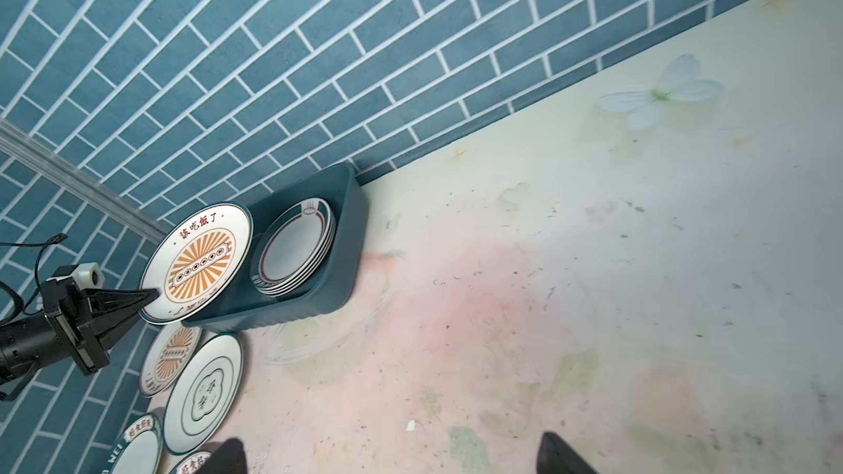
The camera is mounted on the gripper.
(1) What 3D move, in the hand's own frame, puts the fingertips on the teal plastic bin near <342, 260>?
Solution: 0.055 meters left, then 0.148 meters down, then 0.381 meters forward
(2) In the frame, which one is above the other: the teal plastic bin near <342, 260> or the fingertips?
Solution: the teal plastic bin near <342, 260>
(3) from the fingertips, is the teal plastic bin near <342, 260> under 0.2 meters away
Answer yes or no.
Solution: no
